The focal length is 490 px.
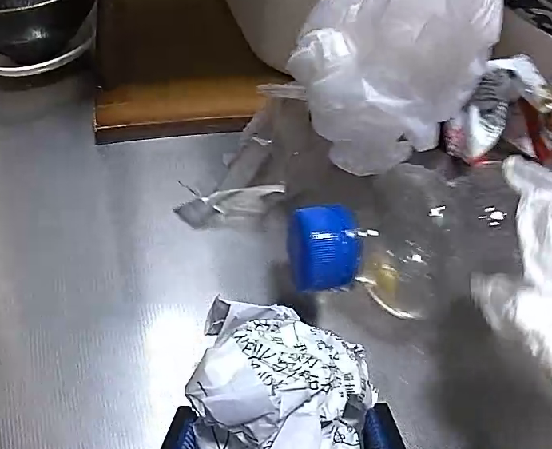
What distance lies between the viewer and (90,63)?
0.282 meters

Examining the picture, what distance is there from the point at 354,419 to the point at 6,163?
0.202 meters

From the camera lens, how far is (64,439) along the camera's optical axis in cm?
13.8

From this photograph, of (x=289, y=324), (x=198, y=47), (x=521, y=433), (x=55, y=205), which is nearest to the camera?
(x=289, y=324)

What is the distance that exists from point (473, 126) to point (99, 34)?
0.226 meters

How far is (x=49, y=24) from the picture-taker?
0.242 m

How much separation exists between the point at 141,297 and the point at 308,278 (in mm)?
65

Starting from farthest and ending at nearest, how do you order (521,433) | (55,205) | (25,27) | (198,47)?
(198,47)
(25,27)
(55,205)
(521,433)

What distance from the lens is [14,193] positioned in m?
0.204

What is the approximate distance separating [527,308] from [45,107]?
0.822ft

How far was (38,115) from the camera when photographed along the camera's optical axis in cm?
24.3

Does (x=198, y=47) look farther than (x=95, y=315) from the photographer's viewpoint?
Yes

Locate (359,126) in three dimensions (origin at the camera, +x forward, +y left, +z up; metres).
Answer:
(0.148, -0.025, 0.030)

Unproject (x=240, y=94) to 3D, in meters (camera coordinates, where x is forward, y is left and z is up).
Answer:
(0.264, 0.019, 0.072)

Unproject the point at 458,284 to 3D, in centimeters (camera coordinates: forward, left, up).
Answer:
(20.9, -8.2, -2.5)

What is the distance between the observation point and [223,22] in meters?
0.324

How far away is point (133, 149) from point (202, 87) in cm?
5.7

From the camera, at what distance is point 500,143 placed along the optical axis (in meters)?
0.297

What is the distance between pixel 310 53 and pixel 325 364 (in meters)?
0.092

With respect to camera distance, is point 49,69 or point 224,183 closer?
point 224,183

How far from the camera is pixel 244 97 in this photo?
263mm

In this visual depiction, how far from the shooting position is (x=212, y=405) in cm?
9.9
